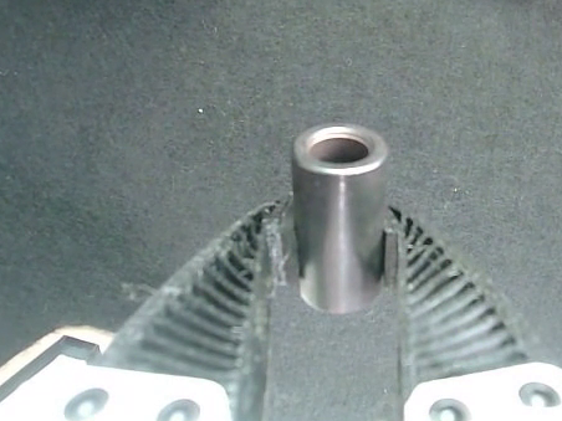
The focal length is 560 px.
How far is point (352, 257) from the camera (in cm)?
11.7
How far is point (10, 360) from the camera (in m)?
0.211
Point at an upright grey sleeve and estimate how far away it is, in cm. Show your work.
Pixel: (338, 212)
Edges: (340, 126), (340, 313)
Apparent size = 313 - 126 = 187 px
True size ~ 4.1 cm
Distance from the camera = focal length * true size / apparent size = 560 * 4.1 / 187 = 12.3 cm
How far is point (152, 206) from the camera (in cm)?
21.9
